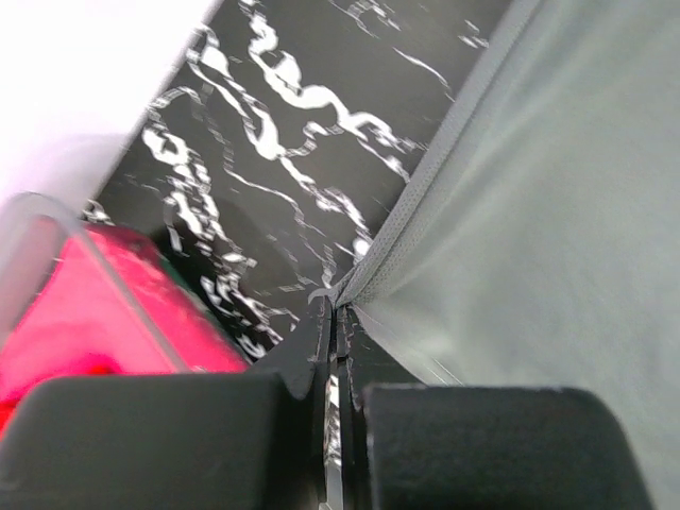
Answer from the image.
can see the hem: Yes
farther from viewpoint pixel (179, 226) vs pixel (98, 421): pixel (179, 226)
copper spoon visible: No
